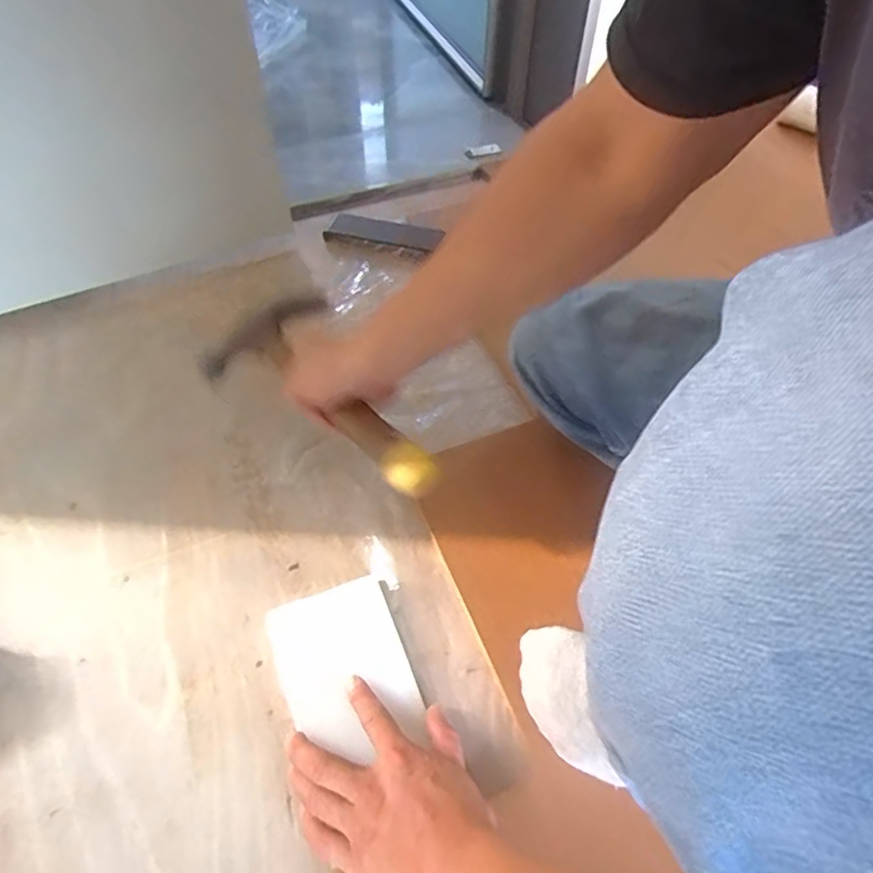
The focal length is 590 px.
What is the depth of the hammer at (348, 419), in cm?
54.4
